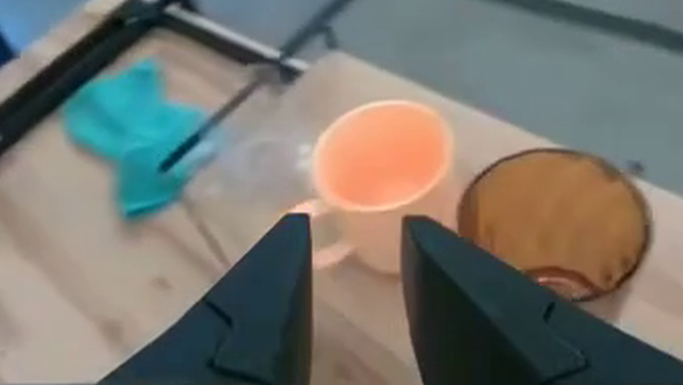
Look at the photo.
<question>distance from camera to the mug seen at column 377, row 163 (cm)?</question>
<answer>43.4 centimeters</answer>
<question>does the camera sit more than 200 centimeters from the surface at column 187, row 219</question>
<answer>no</answer>
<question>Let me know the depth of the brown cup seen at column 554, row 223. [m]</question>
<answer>0.352 meters</answer>
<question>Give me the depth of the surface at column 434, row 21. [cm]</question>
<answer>212.5 centimeters</answer>
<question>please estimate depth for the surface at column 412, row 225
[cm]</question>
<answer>10.3 centimeters</answer>
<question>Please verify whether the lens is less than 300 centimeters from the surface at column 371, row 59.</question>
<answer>yes</answer>
